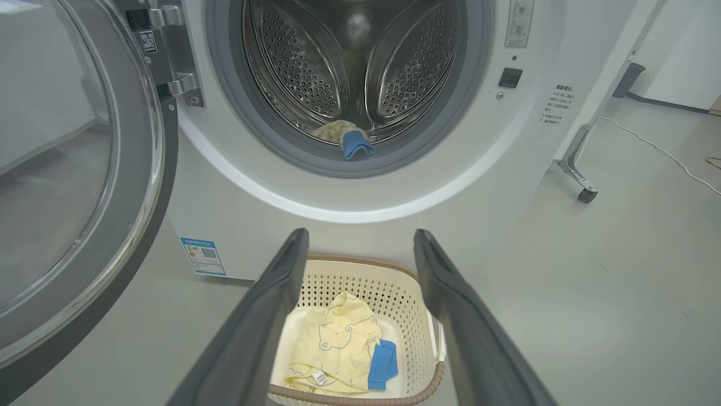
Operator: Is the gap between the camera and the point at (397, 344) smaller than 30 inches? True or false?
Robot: true
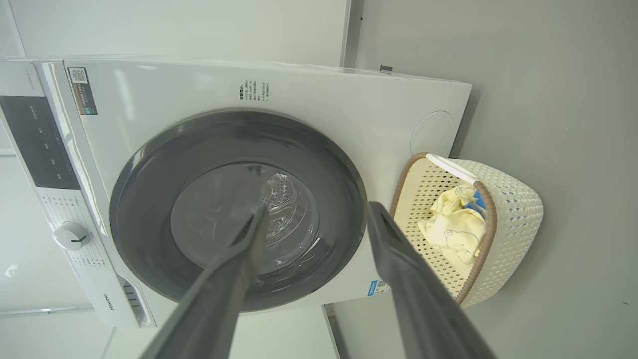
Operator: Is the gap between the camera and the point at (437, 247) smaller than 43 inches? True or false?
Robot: true
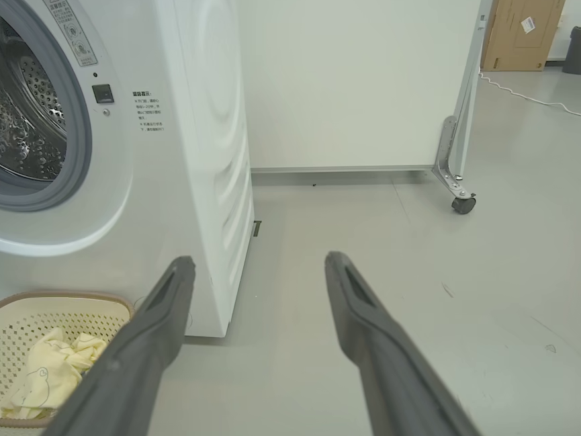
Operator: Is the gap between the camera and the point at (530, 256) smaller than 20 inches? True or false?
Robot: false
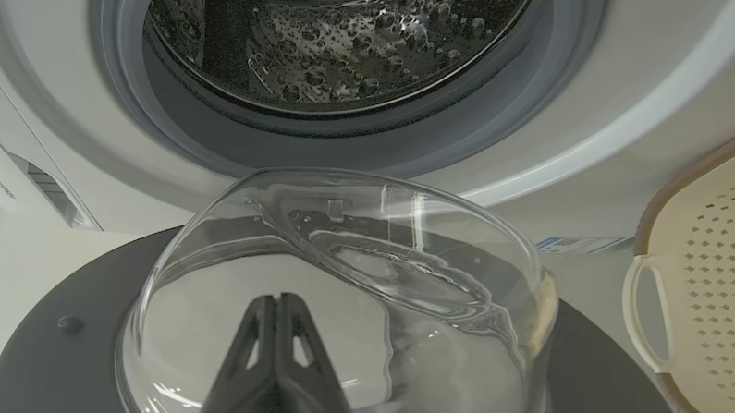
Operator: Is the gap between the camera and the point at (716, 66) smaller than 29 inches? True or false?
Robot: true
